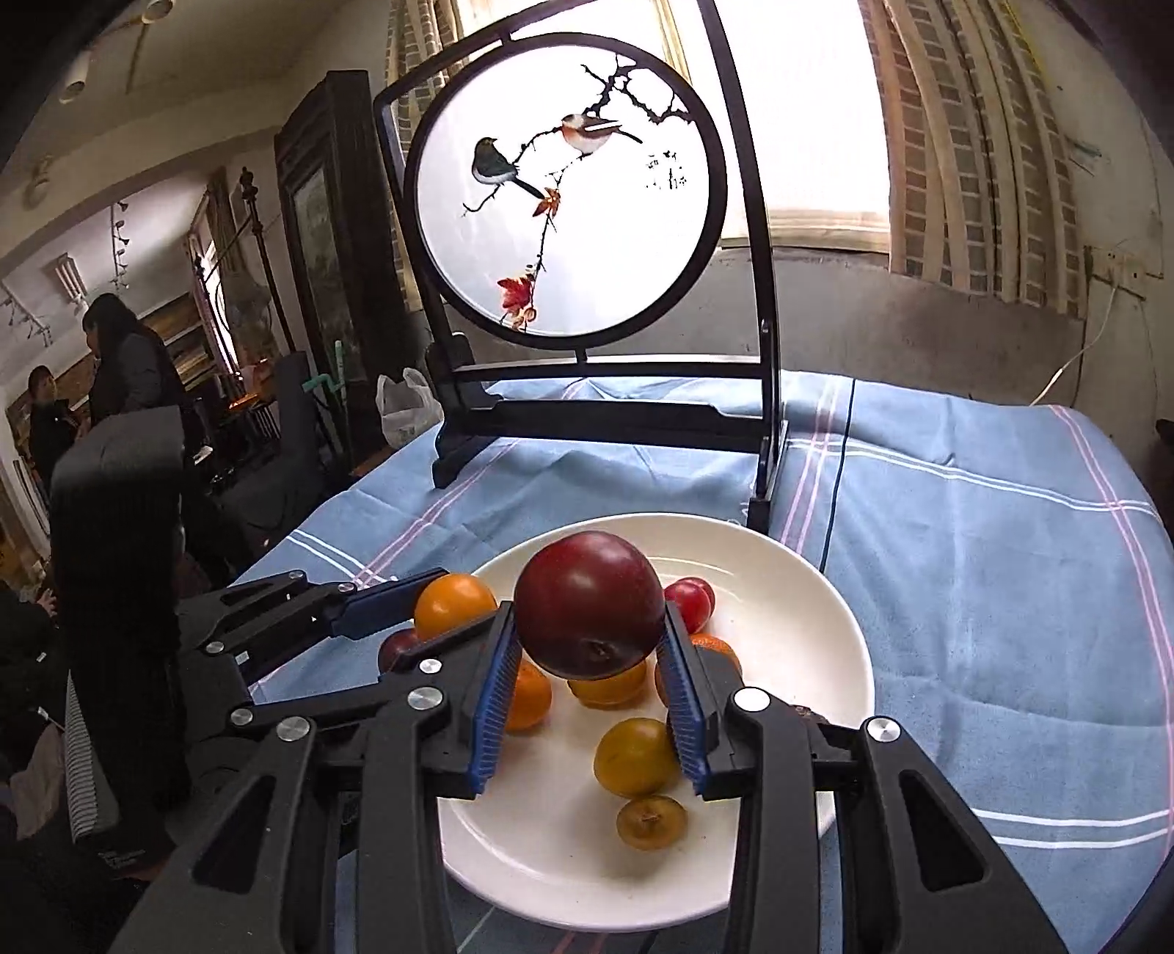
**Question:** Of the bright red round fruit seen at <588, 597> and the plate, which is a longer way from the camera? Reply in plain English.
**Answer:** The plate is more distant.

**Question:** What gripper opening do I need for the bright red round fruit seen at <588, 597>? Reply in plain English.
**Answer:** About 1.5 inches across.

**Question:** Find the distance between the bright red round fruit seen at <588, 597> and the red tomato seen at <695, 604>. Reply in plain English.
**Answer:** The distance is about 5.4 inches.

